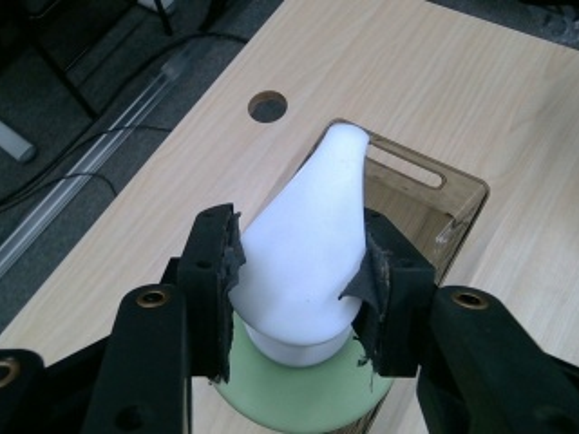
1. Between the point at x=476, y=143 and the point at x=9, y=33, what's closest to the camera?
The point at x=476, y=143
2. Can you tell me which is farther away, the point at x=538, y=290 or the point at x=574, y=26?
The point at x=574, y=26
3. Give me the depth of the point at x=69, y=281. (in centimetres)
42.2 centimeters
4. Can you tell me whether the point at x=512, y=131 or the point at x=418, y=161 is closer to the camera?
The point at x=418, y=161
